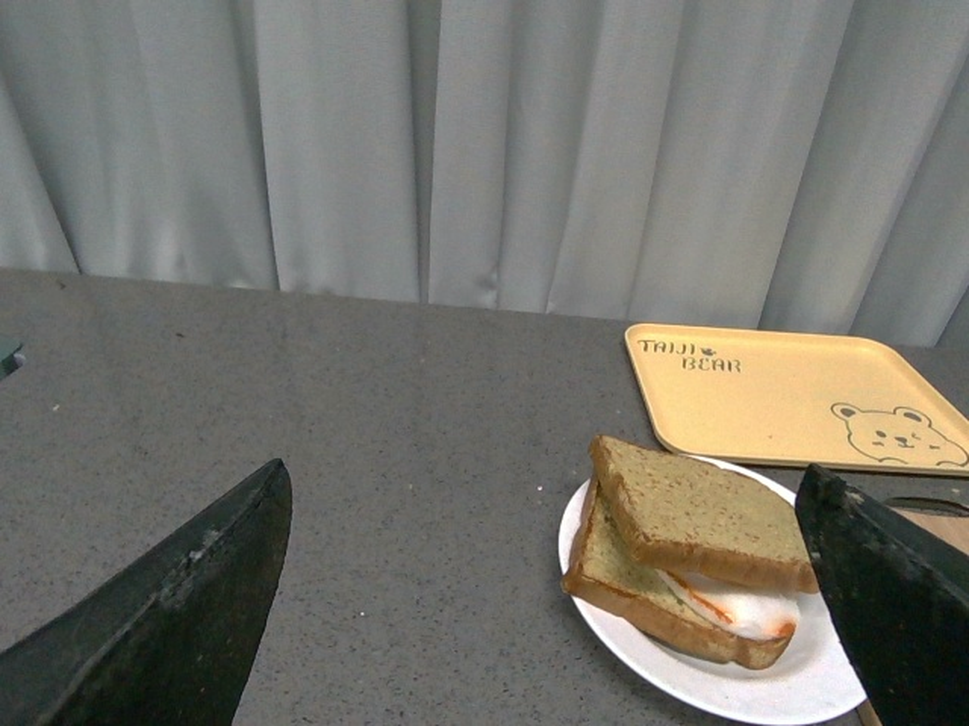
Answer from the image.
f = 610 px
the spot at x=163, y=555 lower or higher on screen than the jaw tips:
Lower
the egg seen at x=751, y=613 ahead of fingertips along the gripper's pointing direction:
15.4cm
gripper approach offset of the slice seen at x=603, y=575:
16.9cm
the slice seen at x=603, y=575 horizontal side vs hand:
Right
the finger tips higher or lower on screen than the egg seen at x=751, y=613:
Higher
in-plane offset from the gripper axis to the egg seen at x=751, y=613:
14.7cm to the right, then 23.1cm down
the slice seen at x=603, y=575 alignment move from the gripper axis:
6.1cm to the right, then 21.5cm down
